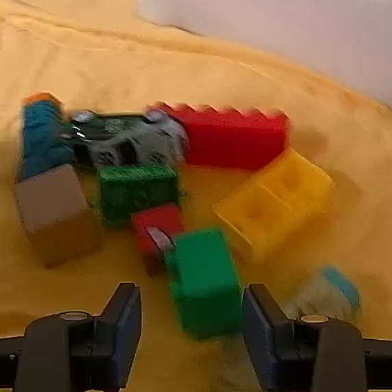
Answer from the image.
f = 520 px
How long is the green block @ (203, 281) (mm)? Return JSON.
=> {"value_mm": 42}
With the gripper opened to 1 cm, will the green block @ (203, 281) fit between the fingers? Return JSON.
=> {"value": false}
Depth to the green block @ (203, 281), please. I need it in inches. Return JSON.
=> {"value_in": 6.9}
